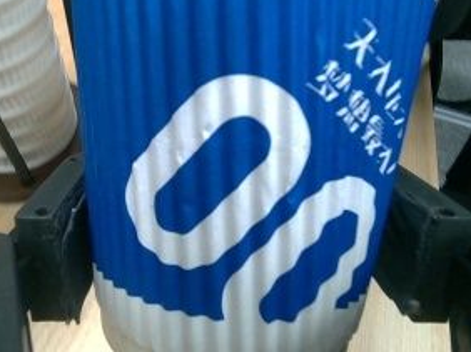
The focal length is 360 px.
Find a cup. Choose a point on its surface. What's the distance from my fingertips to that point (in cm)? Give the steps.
Where the fingertips would meet: pixel (216, 175), depth ≈ 11.4 cm
Cup: pixel (248, 49), depth ≈ 4.7 cm
Forward = object depth − fingertip depth = 4.7 − 11.4 = -6.7 cm
Right of the fingertips ≈ -0.2 cm
Down from the fingertips ≈ -2.1 cm
Total distance = √(forward² + right² + down²) = √((-6.7)² + (-0.2)² + (-2.1)²) = 7.0 cm
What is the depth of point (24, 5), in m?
0.163
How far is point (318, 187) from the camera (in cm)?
5.4
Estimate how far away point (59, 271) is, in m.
0.067
